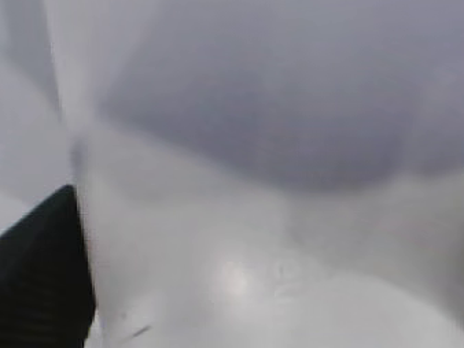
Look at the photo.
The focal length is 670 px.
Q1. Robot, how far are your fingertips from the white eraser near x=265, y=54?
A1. about 38 millimetres

